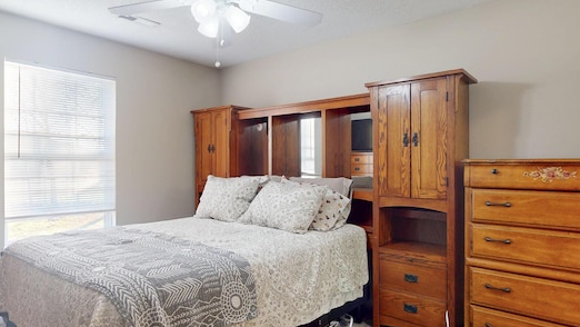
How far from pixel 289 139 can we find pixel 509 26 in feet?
6.92

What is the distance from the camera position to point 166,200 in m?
4.16

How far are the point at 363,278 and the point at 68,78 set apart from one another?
3.16 m

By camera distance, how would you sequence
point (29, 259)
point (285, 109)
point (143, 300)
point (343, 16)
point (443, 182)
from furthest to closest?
point (285, 109) → point (343, 16) → point (443, 182) → point (29, 259) → point (143, 300)

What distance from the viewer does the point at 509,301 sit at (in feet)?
7.28

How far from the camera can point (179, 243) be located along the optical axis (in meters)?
2.26

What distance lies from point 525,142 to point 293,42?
2.24m

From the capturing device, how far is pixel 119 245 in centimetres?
220

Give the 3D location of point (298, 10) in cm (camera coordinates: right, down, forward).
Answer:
(5, -88, 213)

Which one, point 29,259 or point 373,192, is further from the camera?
point 373,192

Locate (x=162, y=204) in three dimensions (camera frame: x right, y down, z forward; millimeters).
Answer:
(-1431, 456, 4130)

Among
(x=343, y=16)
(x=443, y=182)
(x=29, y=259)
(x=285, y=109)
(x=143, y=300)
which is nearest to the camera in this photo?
(x=143, y=300)

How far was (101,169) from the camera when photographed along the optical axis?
3653 millimetres

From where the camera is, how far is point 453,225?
8.34ft

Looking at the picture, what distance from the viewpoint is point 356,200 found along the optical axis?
3.41 meters

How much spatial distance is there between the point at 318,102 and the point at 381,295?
172 centimetres

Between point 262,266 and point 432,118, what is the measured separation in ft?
5.14

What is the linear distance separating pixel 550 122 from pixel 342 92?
5.57 ft

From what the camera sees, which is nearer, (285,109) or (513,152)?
(513,152)

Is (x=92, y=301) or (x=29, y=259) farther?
(x=29, y=259)

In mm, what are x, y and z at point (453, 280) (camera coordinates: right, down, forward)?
(1096, 785, 2521)

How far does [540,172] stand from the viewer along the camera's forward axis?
214 centimetres

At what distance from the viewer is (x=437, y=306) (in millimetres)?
2593
